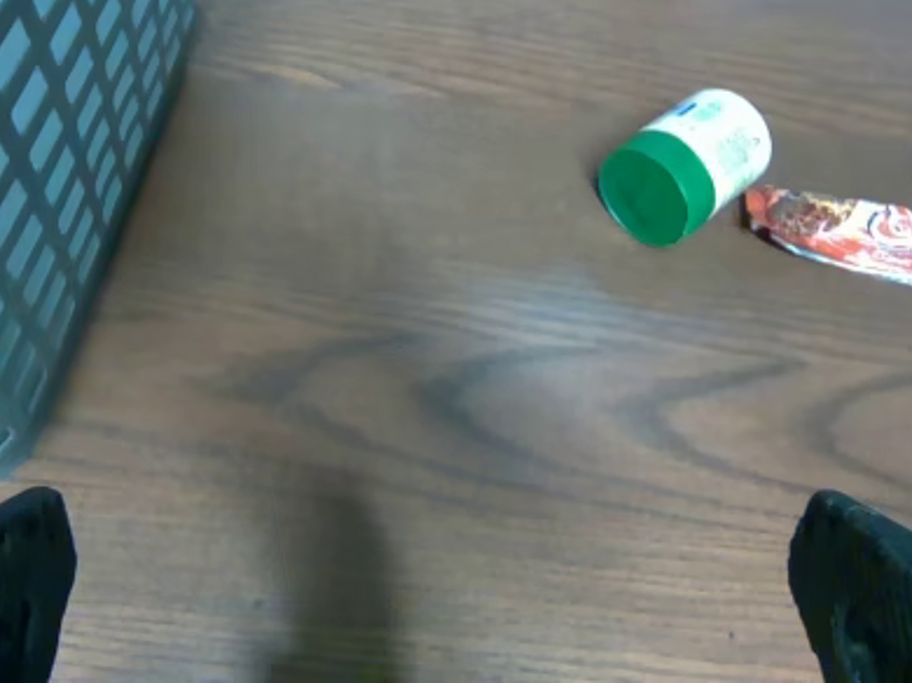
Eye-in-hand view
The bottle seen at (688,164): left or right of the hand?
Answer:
right
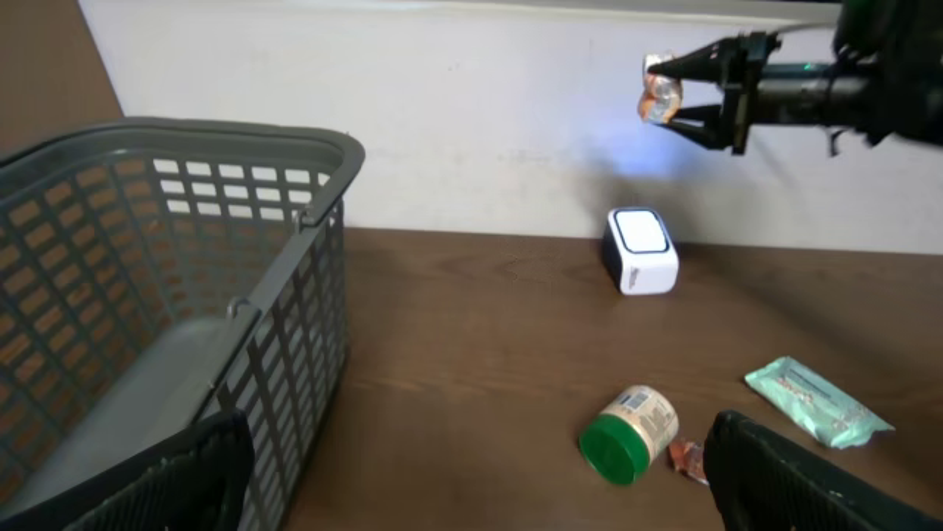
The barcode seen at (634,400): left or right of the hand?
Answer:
right
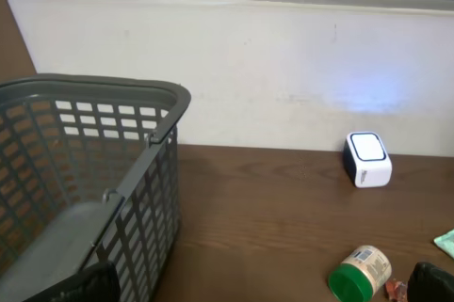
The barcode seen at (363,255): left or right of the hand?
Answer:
right
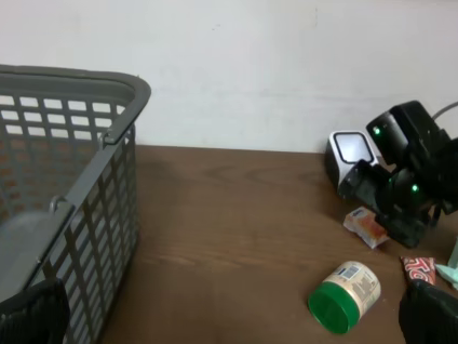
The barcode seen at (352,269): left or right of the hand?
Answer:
right
